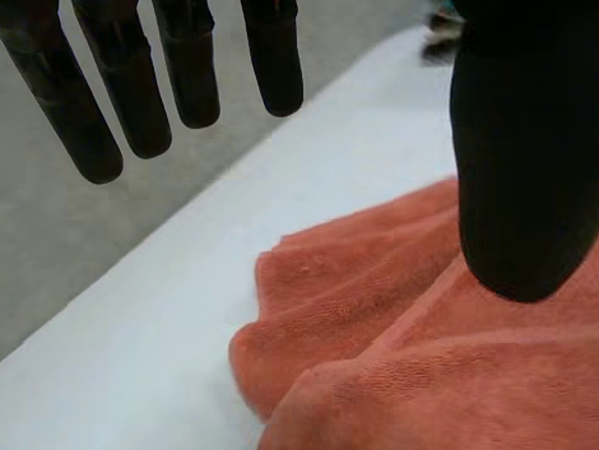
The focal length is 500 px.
In three-dimensional space, how far apart are the spot at pixel (218, 334) and the spot at pixel (55, 333), in millimeters? Leave out the unit. Answer: 266
Is the spot at pixel (50, 412) set back farther from the camera than the spot at pixel (244, 240)? Answer: No.
Where along the depth axis is the spot at pixel (218, 334), counting from the camera, in millimeters? Leave out the unit. Answer: 411
nearer the camera? the spot at pixel (55, 333) or the spot at pixel (148, 342) Answer: spot at pixel (148, 342)
Work out how far the spot at pixel (235, 437) is from the spot at pixel (148, 342). Answer in millimeters. Leave out the unit. Answer: 171
Does the gap between the lens and the spot at pixel (227, 325) exceed 900mm? Answer: No.
How far away does the spot at pixel (235, 437) sit from the point where this was shot, in millimeters? Leave out the unit. Answer: 310
